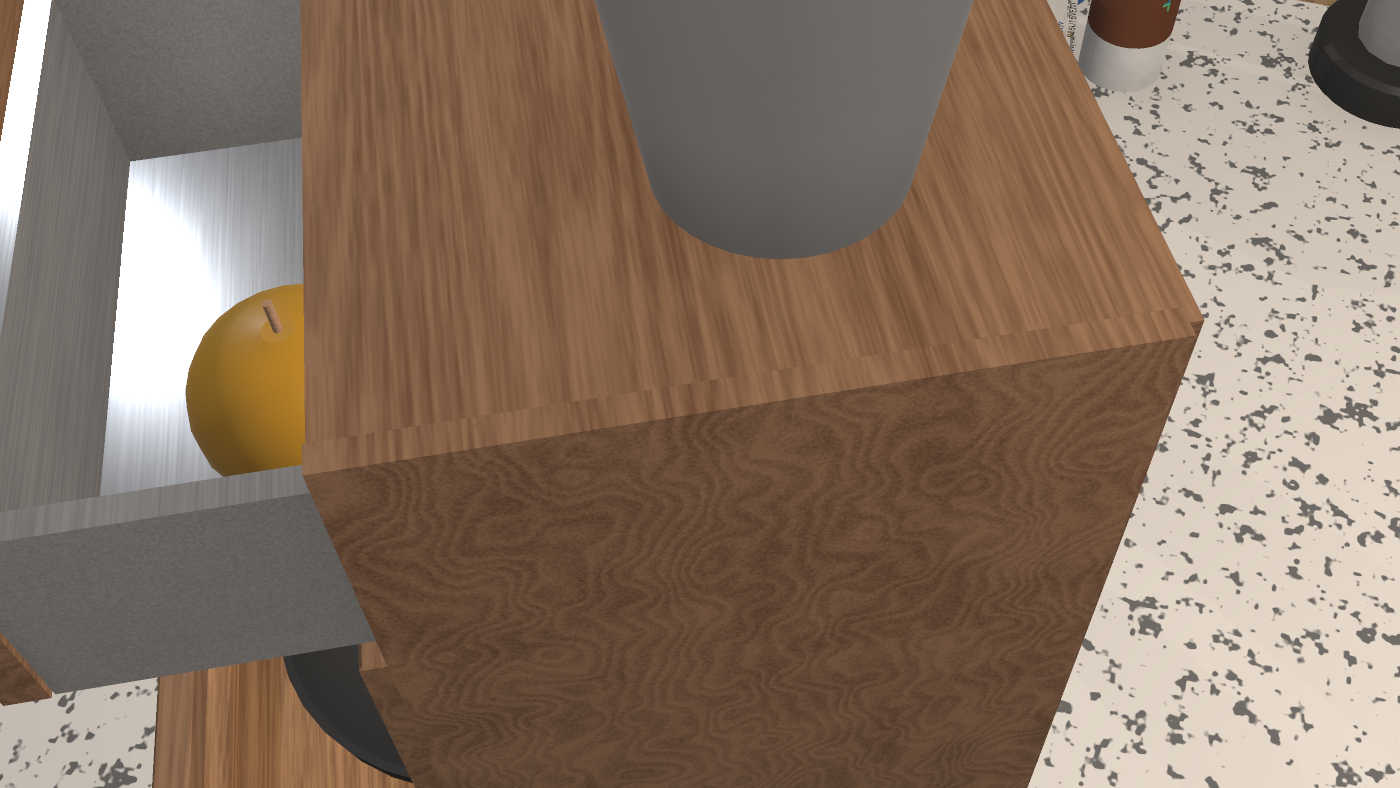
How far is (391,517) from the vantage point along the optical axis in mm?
314

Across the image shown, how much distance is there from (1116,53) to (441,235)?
2.693ft

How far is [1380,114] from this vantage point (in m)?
1.03

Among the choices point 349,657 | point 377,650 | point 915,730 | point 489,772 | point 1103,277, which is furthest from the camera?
point 349,657

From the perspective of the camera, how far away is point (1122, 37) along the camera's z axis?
40.73 inches

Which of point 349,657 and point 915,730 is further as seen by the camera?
point 349,657

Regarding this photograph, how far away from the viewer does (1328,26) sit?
3.460 ft

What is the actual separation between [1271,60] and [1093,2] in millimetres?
153

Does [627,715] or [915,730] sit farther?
[915,730]

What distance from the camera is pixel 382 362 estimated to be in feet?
1.03

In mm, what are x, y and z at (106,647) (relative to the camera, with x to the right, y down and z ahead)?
(-146, 62, 362)

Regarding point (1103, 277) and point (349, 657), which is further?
point (349, 657)

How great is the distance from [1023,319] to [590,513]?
0.10 meters

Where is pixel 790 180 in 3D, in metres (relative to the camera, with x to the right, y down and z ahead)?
(0.019, -0.044, 0.303)

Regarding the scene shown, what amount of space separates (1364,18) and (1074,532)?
0.82 meters

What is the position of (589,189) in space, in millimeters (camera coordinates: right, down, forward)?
(-26, -48, 344)

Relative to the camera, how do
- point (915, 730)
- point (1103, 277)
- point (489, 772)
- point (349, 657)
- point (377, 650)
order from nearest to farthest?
point (1103, 277)
point (377, 650)
point (489, 772)
point (915, 730)
point (349, 657)

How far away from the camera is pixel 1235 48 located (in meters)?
1.10

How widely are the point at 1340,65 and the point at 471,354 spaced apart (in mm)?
903

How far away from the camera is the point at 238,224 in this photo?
47.0cm

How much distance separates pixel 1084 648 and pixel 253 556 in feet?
1.87

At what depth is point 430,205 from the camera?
34.2 centimetres

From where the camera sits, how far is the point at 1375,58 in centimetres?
103.3
